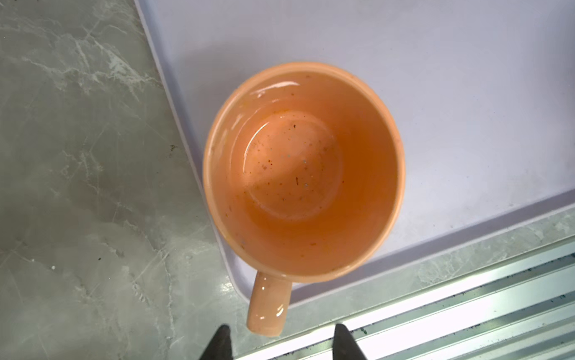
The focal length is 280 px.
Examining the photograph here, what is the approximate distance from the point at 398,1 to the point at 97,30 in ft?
0.728

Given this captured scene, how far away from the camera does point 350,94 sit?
5.10 inches

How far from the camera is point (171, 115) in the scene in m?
0.211

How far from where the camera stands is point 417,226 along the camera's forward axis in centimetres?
22.2

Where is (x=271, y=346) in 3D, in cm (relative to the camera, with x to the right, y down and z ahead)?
(-1.4, 12.8, 23.0)

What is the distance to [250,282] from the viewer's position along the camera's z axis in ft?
0.720

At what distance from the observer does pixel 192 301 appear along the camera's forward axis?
223 mm

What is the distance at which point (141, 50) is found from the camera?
20.7cm

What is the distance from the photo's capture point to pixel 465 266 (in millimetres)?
230

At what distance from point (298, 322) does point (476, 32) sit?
0.819 ft

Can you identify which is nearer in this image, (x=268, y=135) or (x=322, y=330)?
(x=268, y=135)

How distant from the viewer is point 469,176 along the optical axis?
221mm

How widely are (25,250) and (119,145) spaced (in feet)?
0.352

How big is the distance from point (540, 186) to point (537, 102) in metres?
0.061

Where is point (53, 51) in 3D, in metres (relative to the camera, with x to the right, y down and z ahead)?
(-0.172, -0.088, 0.205)

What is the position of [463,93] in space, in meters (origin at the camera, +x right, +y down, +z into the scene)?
(0.133, -0.061, 0.215)

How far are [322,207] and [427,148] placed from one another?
3.65 inches

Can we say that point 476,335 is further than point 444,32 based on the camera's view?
Yes

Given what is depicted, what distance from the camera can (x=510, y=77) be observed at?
0.215 m

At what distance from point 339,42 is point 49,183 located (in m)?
0.241
